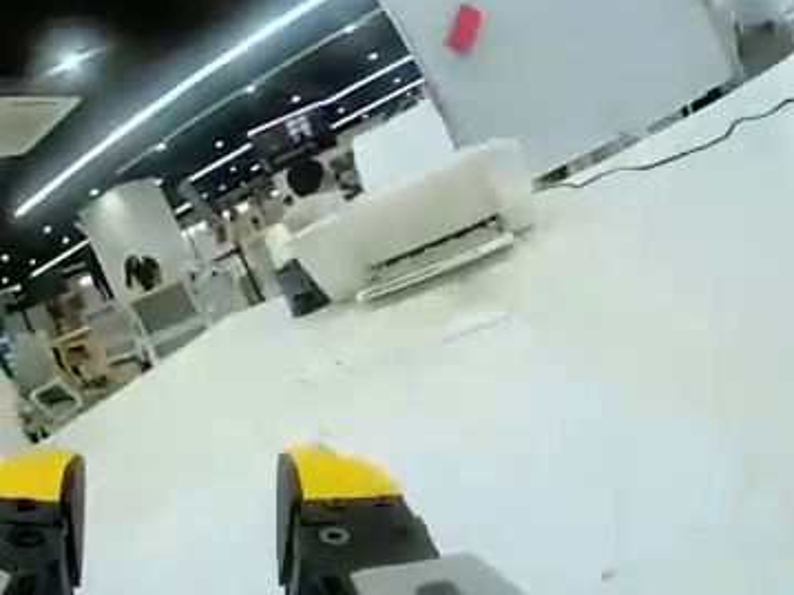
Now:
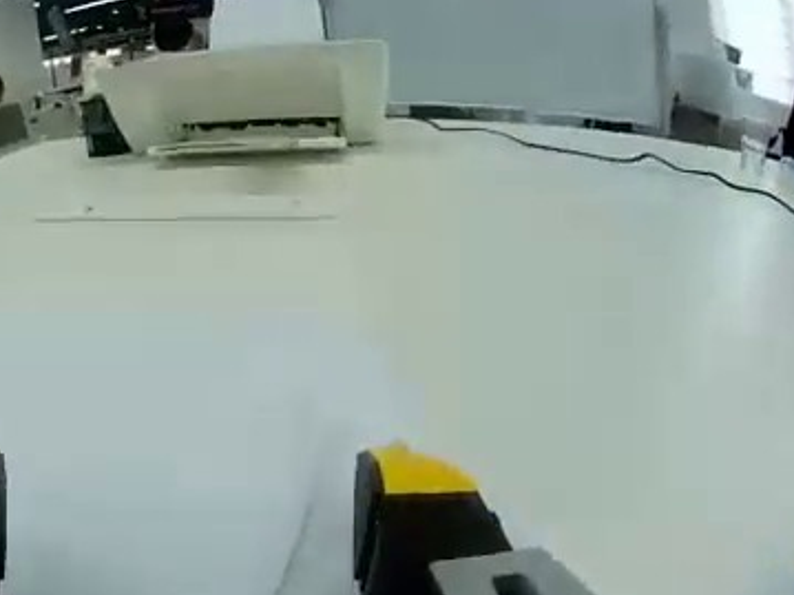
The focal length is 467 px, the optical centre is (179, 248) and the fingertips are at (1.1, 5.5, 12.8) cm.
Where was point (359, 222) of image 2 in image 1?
[556, 301]
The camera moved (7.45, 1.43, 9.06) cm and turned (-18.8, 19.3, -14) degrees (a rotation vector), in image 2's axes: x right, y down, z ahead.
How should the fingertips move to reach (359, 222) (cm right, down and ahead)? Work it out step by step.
In image 1: (556, 301)
Lens distortion: too large to triangulate
Estimated depth ≈ 33.5 cm
Right of the camera ≈ 13.6 cm
Down from the camera ≈ -2.0 cm
Offset = (right, down, depth) − fingertips = (13.6, -2.0, 33.5) − (1.1, 5.5, 12.8) = (12.5, -7.5, 20.7) cm
Between the fingers? no
